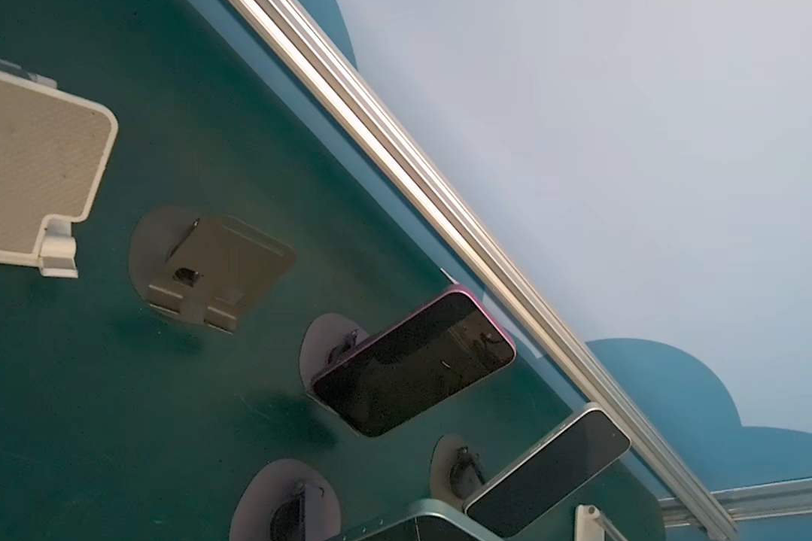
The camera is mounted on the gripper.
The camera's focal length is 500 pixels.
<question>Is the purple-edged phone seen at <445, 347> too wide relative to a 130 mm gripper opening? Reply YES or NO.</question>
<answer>NO</answer>
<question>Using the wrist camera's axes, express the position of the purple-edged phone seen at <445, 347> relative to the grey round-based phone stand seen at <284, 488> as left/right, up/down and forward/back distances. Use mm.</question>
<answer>right by 113 mm / up by 94 mm / back by 15 mm</answer>
